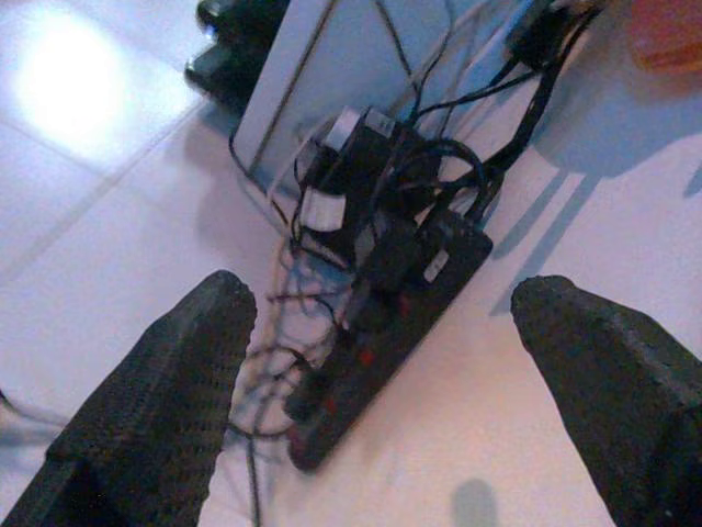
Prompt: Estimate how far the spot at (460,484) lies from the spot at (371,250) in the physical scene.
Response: Straight line: 16.6 centimetres.

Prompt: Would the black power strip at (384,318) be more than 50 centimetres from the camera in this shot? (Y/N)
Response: N

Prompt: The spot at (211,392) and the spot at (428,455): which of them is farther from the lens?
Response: The spot at (428,455) is more distant.

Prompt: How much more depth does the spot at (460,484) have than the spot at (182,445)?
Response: About 14.7 centimetres.

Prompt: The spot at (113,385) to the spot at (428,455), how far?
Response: About 22.1 centimetres apart.

